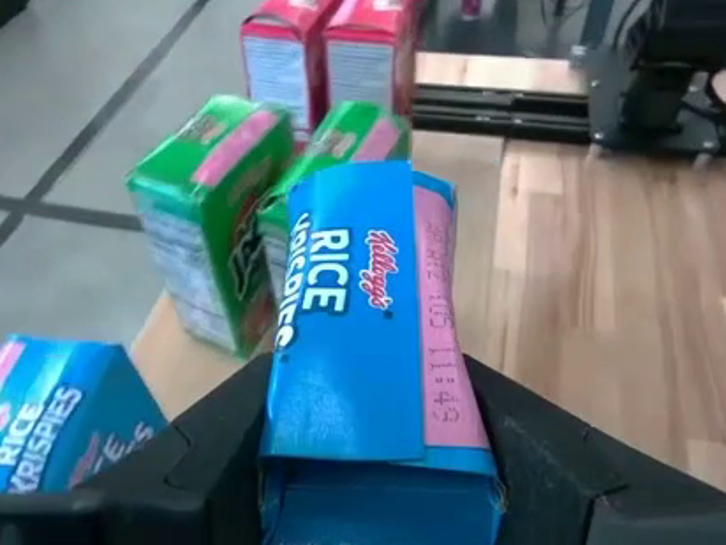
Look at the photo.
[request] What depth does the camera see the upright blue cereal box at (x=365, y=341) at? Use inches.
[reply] 3.4 in
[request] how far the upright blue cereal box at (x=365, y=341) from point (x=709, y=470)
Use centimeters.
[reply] 43.3 cm
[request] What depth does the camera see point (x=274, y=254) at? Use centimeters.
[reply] 23.5 cm
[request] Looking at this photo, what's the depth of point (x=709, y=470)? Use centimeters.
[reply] 42.0 cm
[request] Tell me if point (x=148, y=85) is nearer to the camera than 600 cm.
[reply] Yes
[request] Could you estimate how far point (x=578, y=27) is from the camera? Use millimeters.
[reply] 2602 mm
